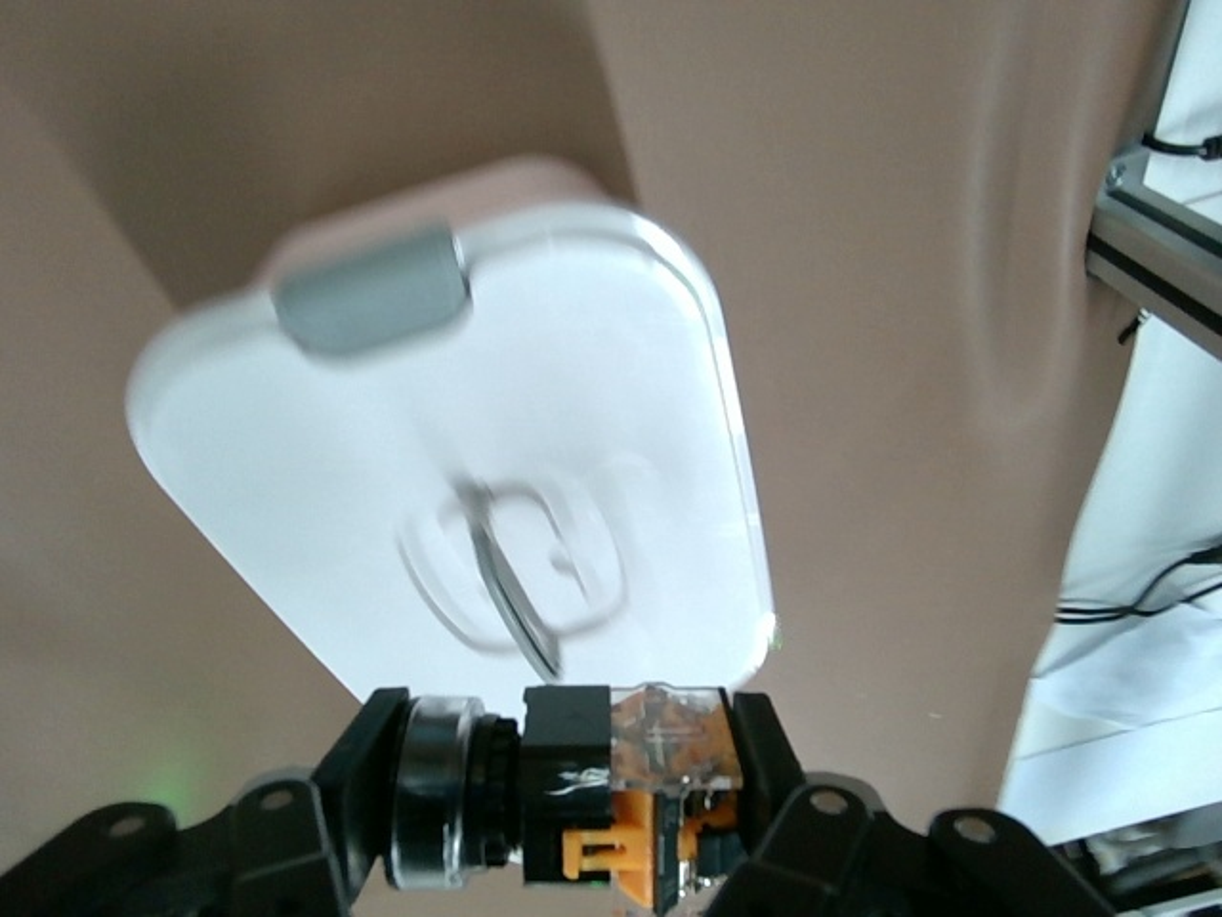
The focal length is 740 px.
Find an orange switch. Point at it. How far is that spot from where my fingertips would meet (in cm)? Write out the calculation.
Where the fingertips would meet: at (570, 746), depth ≈ 16.4 cm
Orange switch: at (631, 841), depth ≈ 12.3 cm
Forward = object depth − fingertip depth = 12.3 − 16.4 = -4.1 cm
Right of the fingertips ≈ 1.3 cm
Down from the fingertips ≈ 0.1 cm
Straight-line distance = √(forward² + right² + down²) = √((-4.1)² + 1.3² + 0.1²) = 4.3 cm
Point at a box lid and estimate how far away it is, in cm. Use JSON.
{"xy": [442, 442], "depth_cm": 29.9}
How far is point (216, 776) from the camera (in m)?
0.689
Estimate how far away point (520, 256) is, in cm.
25.1
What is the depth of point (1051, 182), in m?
0.441
